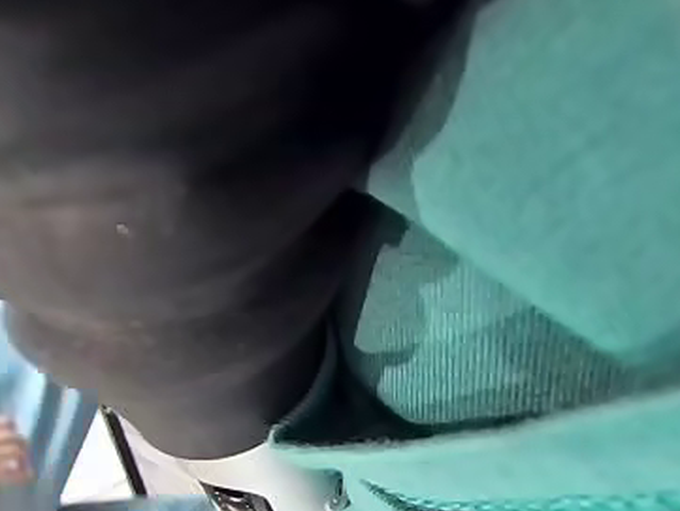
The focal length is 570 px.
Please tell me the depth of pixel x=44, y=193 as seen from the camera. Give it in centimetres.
7.2 centimetres
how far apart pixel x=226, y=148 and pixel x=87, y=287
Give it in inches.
1.4 inches
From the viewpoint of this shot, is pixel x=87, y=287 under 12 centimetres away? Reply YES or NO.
YES
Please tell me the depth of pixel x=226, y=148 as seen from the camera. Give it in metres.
0.064 metres
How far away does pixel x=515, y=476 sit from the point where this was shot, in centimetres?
7.2 centimetres
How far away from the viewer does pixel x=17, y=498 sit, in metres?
0.726 metres
